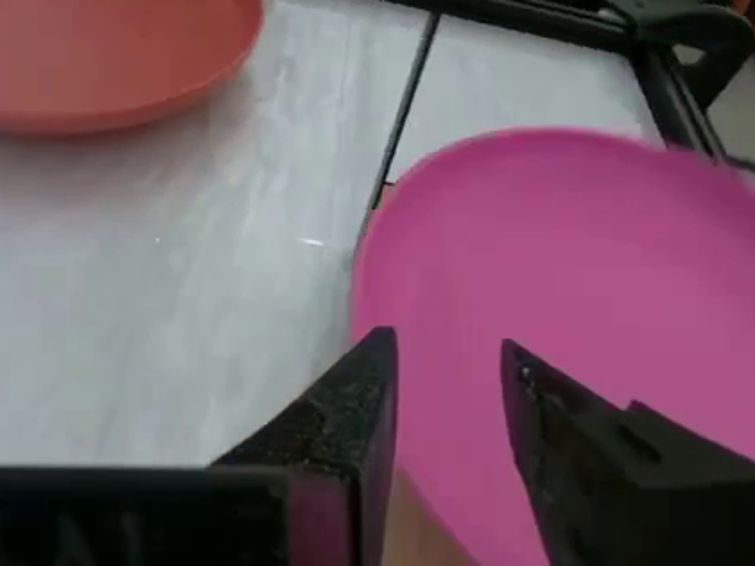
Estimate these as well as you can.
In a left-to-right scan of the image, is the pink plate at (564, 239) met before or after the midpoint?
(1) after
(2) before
(1)
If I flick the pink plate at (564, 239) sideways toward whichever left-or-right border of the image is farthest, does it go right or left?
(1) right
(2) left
(2)
